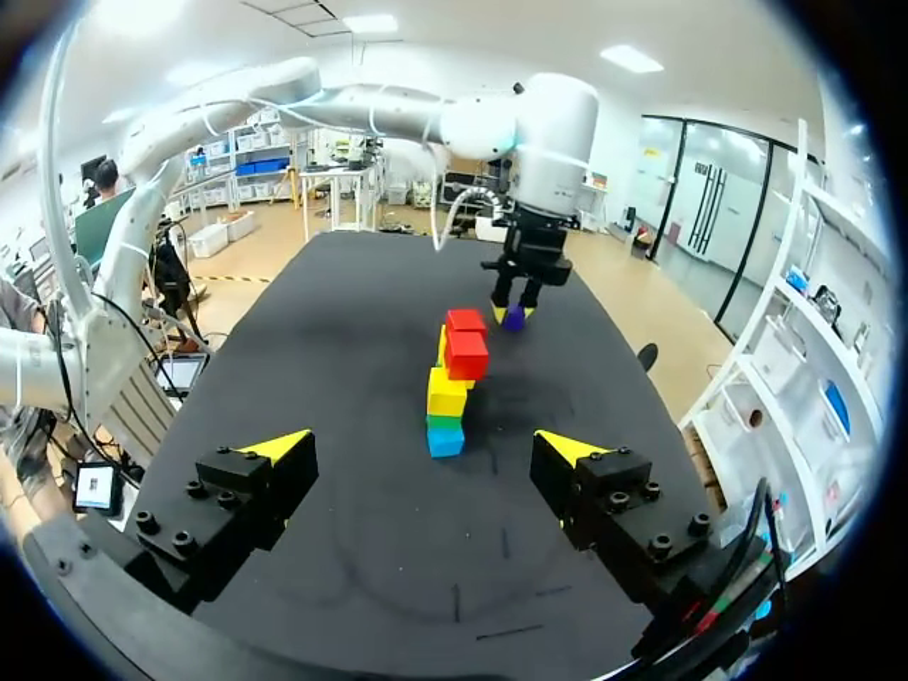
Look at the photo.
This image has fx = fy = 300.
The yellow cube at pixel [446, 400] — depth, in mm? 247mm
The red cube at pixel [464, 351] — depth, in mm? 239mm
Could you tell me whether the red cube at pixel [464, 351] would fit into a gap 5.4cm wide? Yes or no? yes
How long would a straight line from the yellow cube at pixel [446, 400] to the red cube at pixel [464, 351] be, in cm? 4.6cm
